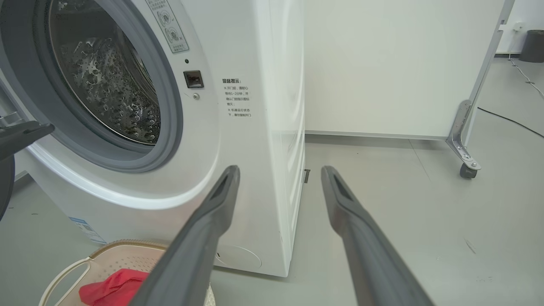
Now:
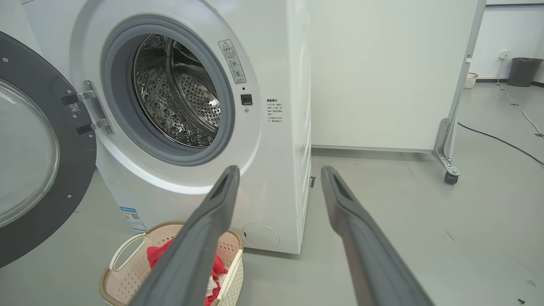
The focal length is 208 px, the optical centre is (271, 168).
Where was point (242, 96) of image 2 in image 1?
[186, 74]
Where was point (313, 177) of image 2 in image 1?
[307, 170]
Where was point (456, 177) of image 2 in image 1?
[475, 171]
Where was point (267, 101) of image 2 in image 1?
[224, 82]
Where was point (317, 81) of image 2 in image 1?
[312, 54]
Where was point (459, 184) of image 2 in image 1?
[477, 178]
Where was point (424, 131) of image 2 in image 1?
[439, 115]
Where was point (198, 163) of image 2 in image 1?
[145, 170]
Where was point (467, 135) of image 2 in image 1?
[482, 118]
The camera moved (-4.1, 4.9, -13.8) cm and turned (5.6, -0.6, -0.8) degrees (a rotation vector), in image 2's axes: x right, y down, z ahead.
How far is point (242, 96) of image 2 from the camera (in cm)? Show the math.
Same point in image 1: (186, 74)
Lens distortion: small
With the camera's turn undone = (186, 74) rotated by (-5.6, 0.6, 0.8) degrees = (193, 97)
Shift in x = 193 - 242 = -49 px
Pixels from centre = 193 - 271 = -78 px
Depth = (focal length * move right - pixels from centre * move ahead) / shift = (208 * (-4.1) - (-78) * (-13.8)) / (-49) = (-852.8 - 1076.4) / (-49) = -1929.2 / (-49) = 39.4 cm
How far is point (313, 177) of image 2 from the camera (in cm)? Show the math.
Same point in image 1: (307, 170)
Lens distortion: small
With the camera's turn undone = (307, 170) rotated by (-5.6, 0.6, 0.8) degrees = (309, 191)
Shift in y = 191 - 177 = 14 px
Pixels from centre = 191 - 168 = 23 px
Depth = (focal length * move down - pixels from centre * move ahead) / shift = (208 * 4.9 - 23 * (-13.8)) / 14 = (1019.2 - (-317.4)) / 14 = 1336.6 / 14 = 95.5 cm
